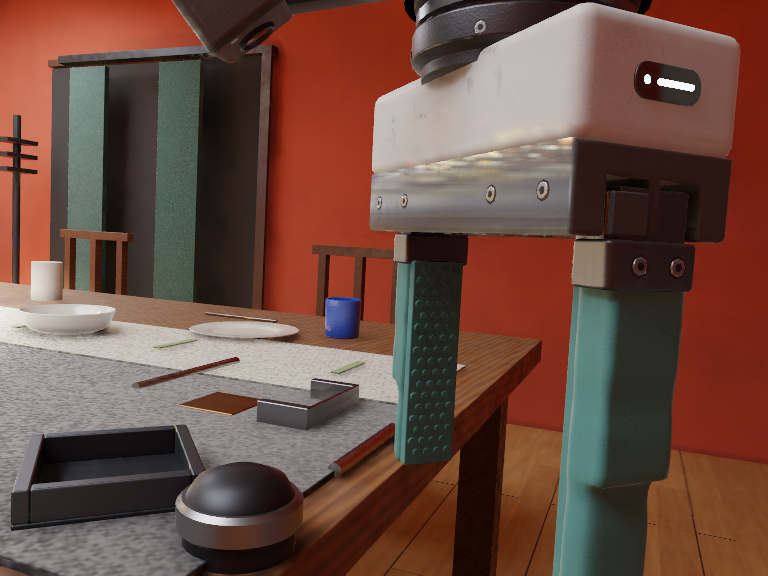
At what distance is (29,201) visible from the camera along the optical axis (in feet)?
16.194

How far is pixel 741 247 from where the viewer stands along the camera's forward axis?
316.2 centimetres

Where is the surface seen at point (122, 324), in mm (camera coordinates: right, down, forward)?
(-646, 90, 1582)

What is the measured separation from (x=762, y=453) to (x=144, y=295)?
12.701 ft

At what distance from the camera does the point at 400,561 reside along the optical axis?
79.53 inches

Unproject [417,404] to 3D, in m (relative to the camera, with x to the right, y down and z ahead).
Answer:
(0.012, 0.042, 0.233)

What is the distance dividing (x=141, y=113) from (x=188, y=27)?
0.665 m

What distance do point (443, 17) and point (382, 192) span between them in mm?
68

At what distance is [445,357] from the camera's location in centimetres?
23.6

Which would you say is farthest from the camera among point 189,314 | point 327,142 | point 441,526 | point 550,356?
point 327,142

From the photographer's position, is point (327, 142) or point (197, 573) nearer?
point (197, 573)

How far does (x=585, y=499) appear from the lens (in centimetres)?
14.6

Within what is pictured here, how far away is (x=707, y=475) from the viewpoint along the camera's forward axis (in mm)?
2964

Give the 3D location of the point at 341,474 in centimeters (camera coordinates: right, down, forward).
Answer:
(-4.5, 19.6, 67.2)

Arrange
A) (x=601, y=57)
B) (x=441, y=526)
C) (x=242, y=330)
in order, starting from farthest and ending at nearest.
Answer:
(x=441, y=526) > (x=242, y=330) > (x=601, y=57)

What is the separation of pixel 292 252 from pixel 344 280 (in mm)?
406

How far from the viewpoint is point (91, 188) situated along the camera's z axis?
14.212 feet

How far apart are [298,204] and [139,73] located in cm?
151.9

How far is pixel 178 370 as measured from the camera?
3.675 feet

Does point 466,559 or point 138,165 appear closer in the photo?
point 466,559

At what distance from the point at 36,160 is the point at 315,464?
5.066 meters

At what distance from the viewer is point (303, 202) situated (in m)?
4.053

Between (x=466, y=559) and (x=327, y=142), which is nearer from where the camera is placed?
(x=466, y=559)
